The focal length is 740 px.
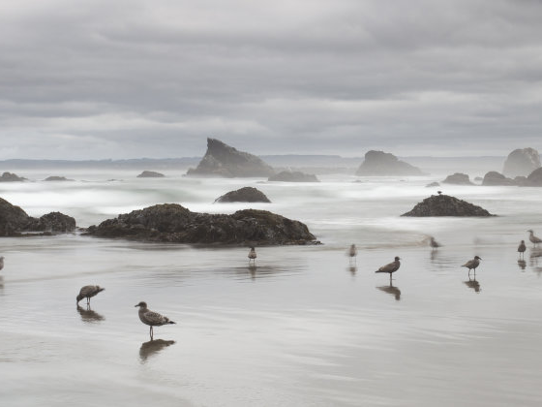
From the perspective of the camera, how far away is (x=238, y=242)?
91.3 ft

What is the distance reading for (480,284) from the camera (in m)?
17.5

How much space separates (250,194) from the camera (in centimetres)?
5271

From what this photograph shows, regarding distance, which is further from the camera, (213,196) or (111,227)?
(213,196)

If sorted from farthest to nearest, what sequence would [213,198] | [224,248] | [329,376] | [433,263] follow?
1. [213,198]
2. [224,248]
3. [433,263]
4. [329,376]

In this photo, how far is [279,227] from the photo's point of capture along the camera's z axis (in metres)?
28.3

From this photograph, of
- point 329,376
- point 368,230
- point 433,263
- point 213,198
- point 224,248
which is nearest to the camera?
point 329,376

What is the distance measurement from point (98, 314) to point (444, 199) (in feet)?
103

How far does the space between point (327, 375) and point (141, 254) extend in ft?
53.0

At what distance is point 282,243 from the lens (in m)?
27.6

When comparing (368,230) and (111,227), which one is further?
(368,230)

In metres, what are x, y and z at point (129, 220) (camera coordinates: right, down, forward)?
(-5.97, 0.71, 31.08)

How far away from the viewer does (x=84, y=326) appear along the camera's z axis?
41.8ft

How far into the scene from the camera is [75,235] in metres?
31.7

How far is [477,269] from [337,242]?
33.6 ft

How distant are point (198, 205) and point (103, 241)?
2938cm

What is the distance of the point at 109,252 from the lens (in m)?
25.6

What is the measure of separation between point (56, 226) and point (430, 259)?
18.0 m

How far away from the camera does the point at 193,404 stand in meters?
8.55

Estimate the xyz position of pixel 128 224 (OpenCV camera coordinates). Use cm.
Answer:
(-596, 87, 3086)

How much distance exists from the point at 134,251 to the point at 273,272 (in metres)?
7.63

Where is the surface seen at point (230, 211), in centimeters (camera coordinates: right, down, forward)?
(-270, 55, 4966)

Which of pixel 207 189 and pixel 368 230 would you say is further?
pixel 207 189
